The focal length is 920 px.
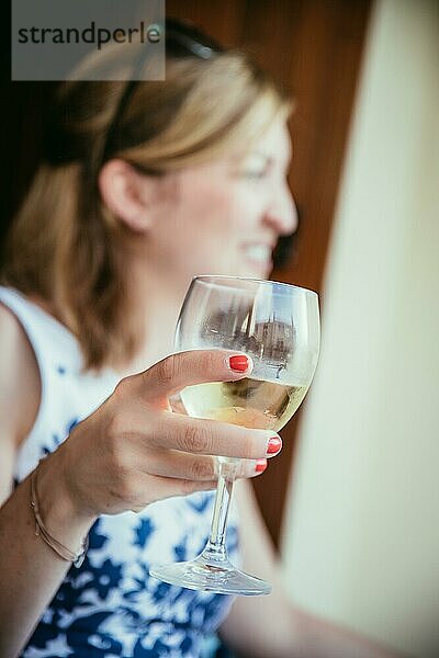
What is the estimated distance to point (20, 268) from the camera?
1.48m

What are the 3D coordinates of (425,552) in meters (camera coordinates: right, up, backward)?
(0.51, -0.56, -2.30)

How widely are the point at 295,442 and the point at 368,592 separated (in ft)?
1.79

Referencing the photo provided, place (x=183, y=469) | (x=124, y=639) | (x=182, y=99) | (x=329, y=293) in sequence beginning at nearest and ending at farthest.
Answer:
(x=183, y=469) → (x=124, y=639) → (x=182, y=99) → (x=329, y=293)

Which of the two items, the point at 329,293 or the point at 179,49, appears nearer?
the point at 179,49

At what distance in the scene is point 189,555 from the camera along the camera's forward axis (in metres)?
1.28

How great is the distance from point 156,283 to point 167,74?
0.33m

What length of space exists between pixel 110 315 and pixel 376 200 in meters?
0.99

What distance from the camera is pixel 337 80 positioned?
6.53 ft

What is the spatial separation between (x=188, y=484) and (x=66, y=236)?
0.78m

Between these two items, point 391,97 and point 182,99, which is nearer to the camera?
point 182,99

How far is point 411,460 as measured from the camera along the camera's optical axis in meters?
2.33

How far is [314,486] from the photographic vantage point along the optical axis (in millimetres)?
2252

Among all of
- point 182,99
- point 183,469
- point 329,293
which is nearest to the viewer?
point 183,469

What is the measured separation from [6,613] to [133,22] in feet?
3.36

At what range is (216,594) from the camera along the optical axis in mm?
1293

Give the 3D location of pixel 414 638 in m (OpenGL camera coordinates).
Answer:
(0.48, -0.77, -2.29)

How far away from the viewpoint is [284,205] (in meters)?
1.62

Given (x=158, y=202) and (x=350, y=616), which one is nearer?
(x=158, y=202)

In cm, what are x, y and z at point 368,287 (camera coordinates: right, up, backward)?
(37, 10, -227)

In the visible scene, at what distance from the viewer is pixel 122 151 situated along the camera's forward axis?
4.83 ft

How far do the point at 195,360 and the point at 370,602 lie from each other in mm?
1830

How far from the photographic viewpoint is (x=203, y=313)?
739mm
